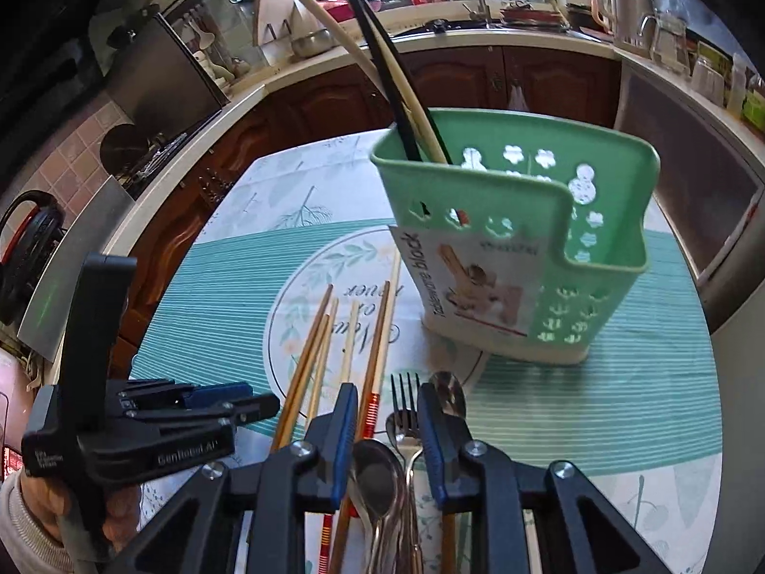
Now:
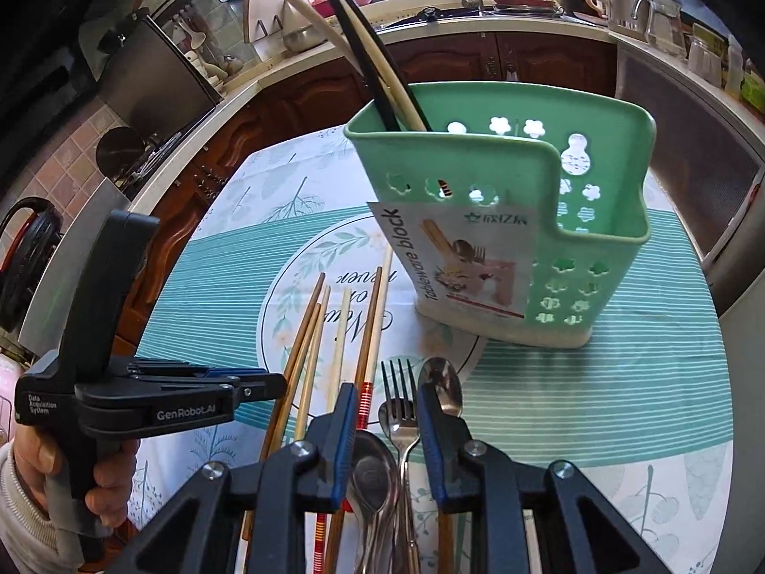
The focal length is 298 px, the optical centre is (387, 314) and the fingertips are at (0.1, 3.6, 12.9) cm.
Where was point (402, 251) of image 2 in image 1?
[416, 271]
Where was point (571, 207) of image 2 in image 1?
[575, 233]
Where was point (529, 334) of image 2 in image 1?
[531, 351]
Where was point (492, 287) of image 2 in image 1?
[499, 308]
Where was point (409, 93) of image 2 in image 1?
[430, 119]
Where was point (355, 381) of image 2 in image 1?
[362, 390]
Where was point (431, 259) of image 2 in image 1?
[443, 280]
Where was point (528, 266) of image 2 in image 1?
[535, 291]
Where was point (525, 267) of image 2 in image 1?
[532, 292]
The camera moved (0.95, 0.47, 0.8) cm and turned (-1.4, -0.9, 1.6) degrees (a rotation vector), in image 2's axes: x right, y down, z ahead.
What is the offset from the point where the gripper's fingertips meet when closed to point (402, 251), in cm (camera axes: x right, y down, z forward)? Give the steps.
Same point in image 1: (416, 271)
Lens distortion: small
Corrected for the turn = (416, 271) rotated by (1.4, 0.9, -1.6) degrees = (420, 263)
Shift in x = 420 - 402 = 18 px
Pixels from centre = 420 - 387 = 33 px
Depth = (focal length * move right - pixels from centre * move ahead) / shift = (298 * 0.95 - 33 * 0.8) / 18 = (283.1 - 26.4) / 18 = 256.7 / 18 = 14.3 cm
Right of the camera = (x - centre x) * depth / focal length = (402 - 387) * 14.3 / 298 = 0.7 cm
Down from the camera = (y - centre y) * depth / focal length = (251 - 314) * 14.3 / 298 = -3.0 cm
Offset = (right, down, depth) - fingertips = (0.7, -3.0, 14.3) - (0.1, 3.6, 12.9) = (0.6, -6.6, 1.4) cm
Would the fingertips close on that exact spot? no
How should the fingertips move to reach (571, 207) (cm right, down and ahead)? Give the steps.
Same point in image 1: (575, 233)
Lens distortion: too large to triangulate
Depth by eye ≈ 13.8 cm
Right of the camera ≈ 10.5 cm
Down from the camera ≈ -6.1 cm
Offset = (right, down, depth) - fingertips = (10.5, -6.1, 13.8) - (0.1, 3.6, 12.9) = (10.4, -9.7, 0.9) cm
Would the fingertips close on that exact spot? no
